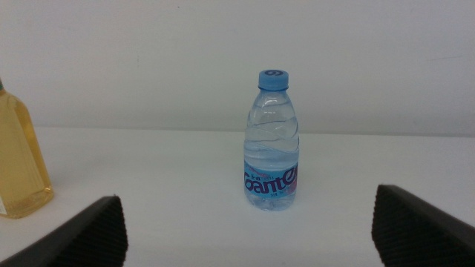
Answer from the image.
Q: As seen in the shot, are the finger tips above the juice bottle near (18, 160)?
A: No.
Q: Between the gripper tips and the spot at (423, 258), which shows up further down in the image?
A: The spot at (423, 258).
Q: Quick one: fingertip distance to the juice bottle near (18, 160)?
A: Roughly 360 millimeters.
